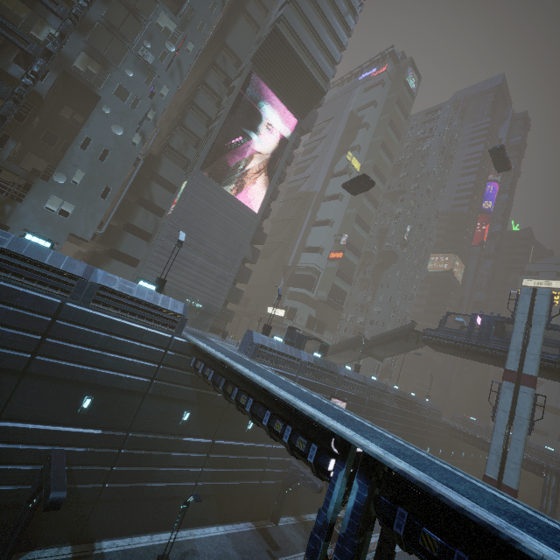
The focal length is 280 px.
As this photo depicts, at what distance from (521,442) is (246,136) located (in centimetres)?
5497

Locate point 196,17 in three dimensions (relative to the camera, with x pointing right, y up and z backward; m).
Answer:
(-8.82, 27.65, -29.55)

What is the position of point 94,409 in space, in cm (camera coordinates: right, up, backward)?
(-1022, -713, -1547)

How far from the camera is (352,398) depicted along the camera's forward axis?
30.0 m

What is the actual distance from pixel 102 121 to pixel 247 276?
21756 millimetres

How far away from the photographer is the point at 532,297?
2584 cm

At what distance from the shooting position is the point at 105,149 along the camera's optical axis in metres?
25.5

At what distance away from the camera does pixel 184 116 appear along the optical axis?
30891 mm

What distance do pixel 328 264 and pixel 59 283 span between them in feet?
148

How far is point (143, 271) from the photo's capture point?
87.4ft

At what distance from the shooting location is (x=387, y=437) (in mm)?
10930

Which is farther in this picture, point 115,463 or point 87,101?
point 87,101

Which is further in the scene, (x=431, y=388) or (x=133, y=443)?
(x=431, y=388)

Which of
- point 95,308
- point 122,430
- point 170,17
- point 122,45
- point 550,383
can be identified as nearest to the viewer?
point 95,308

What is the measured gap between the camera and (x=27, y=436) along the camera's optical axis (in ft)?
44.6

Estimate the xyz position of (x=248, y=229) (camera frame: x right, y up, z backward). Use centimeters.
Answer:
(-372, 603, -3353)

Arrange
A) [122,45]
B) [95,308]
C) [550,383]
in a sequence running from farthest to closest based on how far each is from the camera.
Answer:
[550,383] > [122,45] > [95,308]

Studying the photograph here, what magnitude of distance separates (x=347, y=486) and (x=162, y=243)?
986 inches

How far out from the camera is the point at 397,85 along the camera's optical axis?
62656 mm

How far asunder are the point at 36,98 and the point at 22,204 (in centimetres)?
910

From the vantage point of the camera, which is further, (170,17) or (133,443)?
(170,17)

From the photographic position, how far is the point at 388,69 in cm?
6338

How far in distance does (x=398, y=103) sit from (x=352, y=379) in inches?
2424
